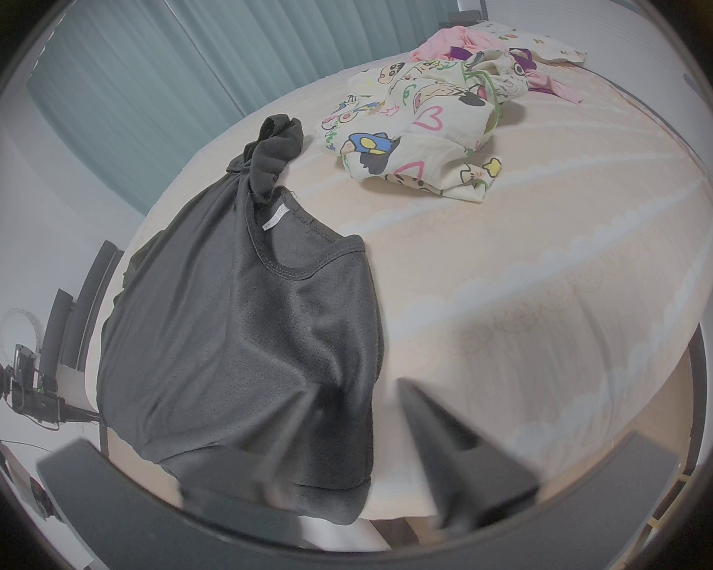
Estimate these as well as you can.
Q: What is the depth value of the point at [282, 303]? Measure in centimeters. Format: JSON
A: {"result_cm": 15.3}
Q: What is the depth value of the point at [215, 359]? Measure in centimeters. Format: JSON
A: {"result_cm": 15.8}
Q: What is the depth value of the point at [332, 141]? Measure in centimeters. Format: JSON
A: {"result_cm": 14.4}
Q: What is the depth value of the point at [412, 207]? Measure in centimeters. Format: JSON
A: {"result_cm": 13.5}
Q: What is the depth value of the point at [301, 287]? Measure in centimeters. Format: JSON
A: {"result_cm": 15.7}
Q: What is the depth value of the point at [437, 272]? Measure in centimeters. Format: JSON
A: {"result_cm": 10.7}
